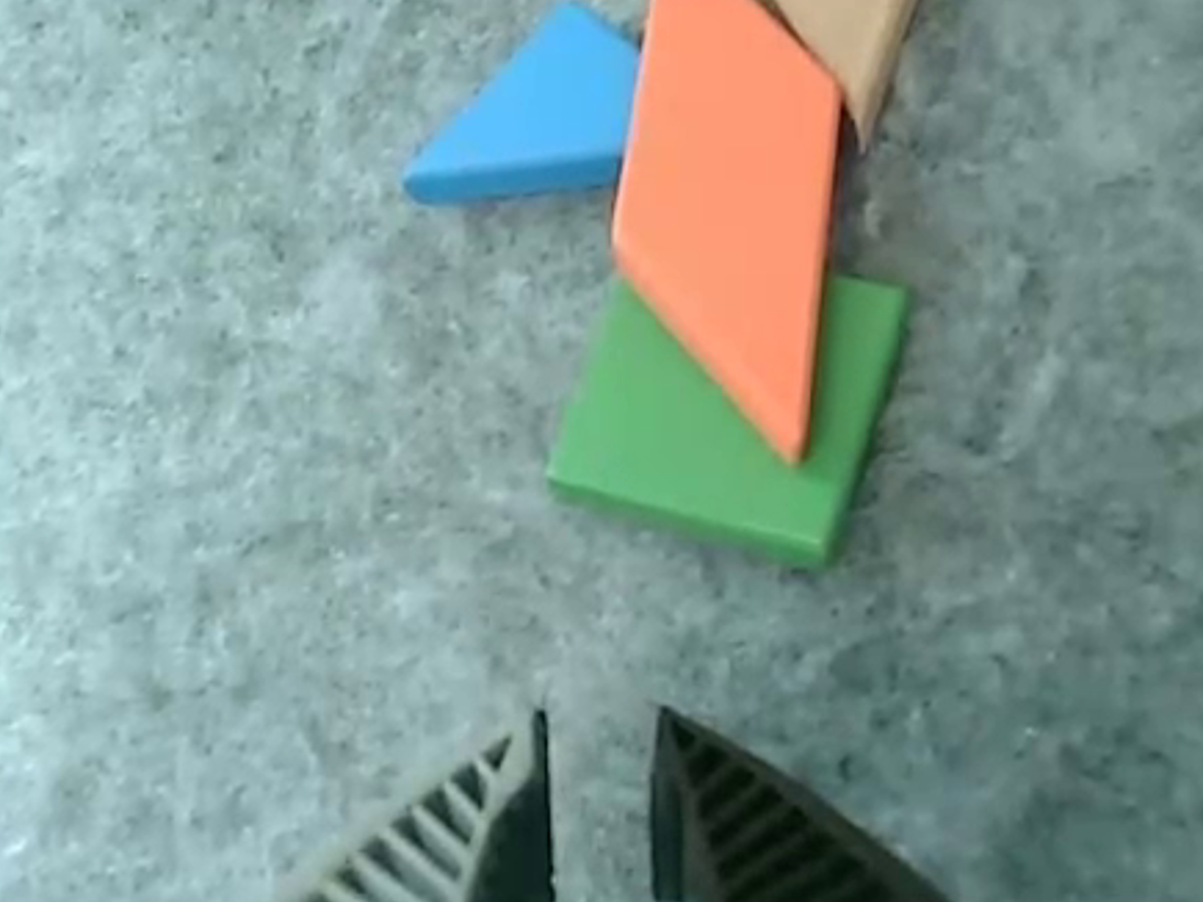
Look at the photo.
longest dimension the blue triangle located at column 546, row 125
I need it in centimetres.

Around 2.5 cm long.

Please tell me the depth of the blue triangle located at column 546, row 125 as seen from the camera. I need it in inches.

Maybe 5.9 in.

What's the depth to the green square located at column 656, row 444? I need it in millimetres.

It's roughly 139 mm from the lens.

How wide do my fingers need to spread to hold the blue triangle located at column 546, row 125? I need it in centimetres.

Maybe 1.8 cm.

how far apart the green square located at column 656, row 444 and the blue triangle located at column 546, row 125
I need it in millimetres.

Approximately 42 mm.

